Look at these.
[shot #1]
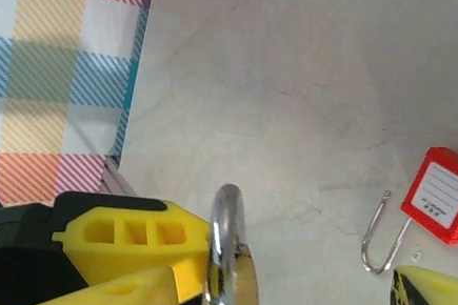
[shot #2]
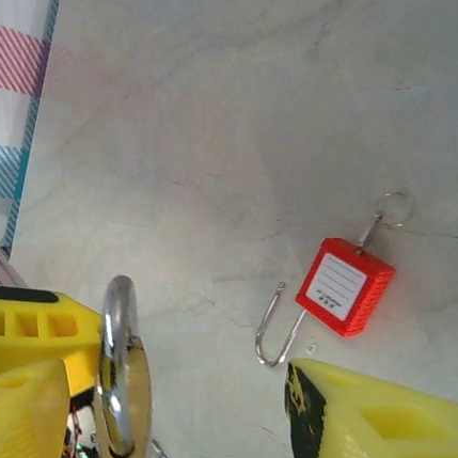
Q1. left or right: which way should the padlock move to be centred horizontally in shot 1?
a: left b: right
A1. a

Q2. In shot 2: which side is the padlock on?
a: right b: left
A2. a

